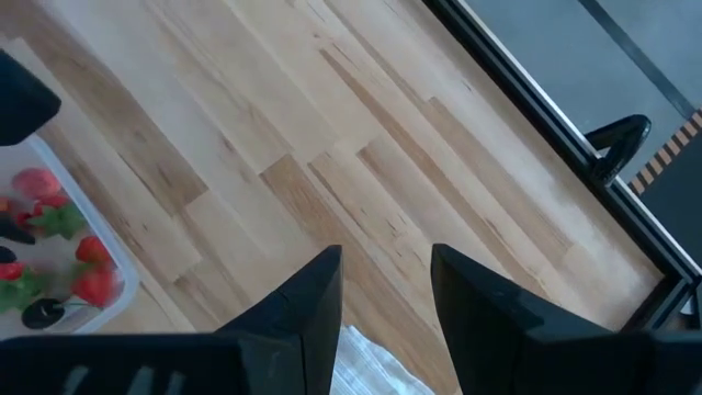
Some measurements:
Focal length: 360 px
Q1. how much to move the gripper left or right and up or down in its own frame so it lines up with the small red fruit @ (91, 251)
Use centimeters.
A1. left 24.0 / down 9.4

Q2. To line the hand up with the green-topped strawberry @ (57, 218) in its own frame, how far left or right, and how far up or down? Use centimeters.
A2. left 26.1 / down 6.3

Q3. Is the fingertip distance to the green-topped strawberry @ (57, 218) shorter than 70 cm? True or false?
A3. true

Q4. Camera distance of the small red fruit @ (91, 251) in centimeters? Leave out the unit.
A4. 30.5

